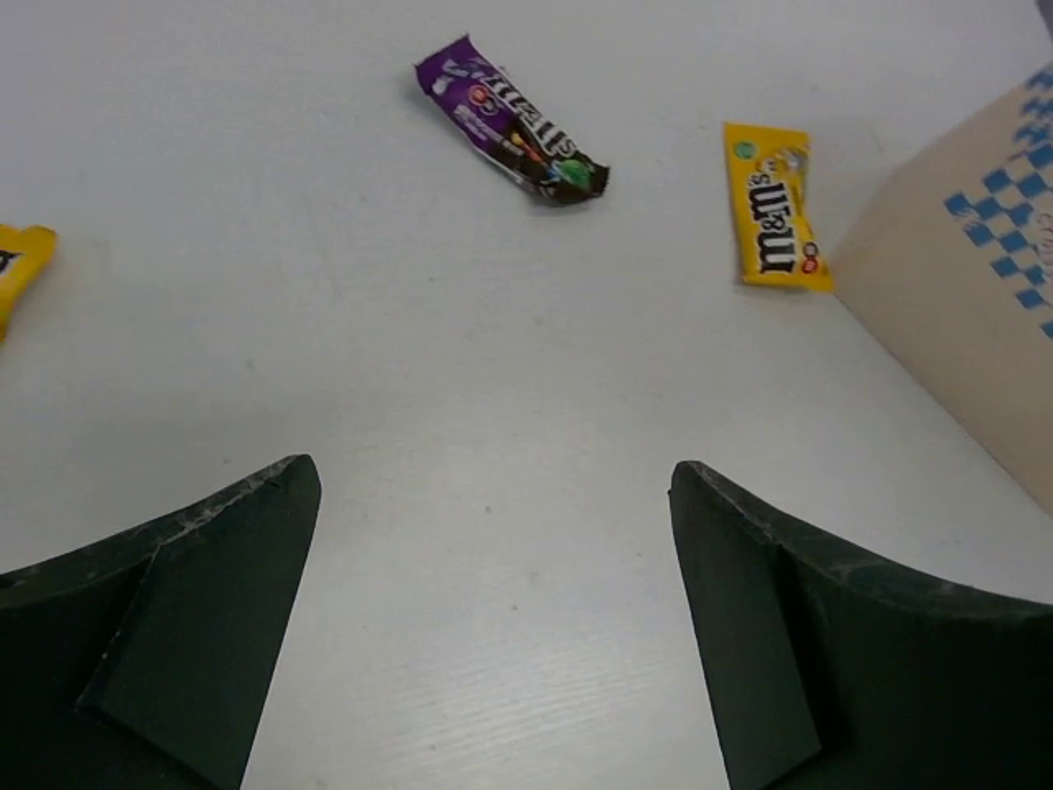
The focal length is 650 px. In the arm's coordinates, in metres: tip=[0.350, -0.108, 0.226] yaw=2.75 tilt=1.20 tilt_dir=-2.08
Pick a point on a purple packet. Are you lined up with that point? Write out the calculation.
Purple packet: pixel (473, 91)
Spot straight below the gripper: (391, 542)
Gap right in the image ~ 0.030 m
Gap up in the image ~ 0.271 m
Image right, in the arm's axes = (cos(yaw), sin(yaw)) = (cos(2.75), sin(2.75)) = (-0.924, 0.382)
Image up, in the arm's axes = (-sin(yaw), cos(yaw)) = (-0.382, -0.924)
Move = gap right * image right + gap up * image up = 0.030 * (-0.924, 0.382) + 0.271 * (-0.382, -0.924) = (-0.131, -0.239) m
Target = tip + move = (0.350, -0.108) + (-0.131, -0.239) = (0.219, -0.347) m
Length of the move = sqrt((-0.131)**2 + (-0.239)**2) = 0.273 m
Lined up (within 0.02 m)? 0.273 >= 0.02, so no
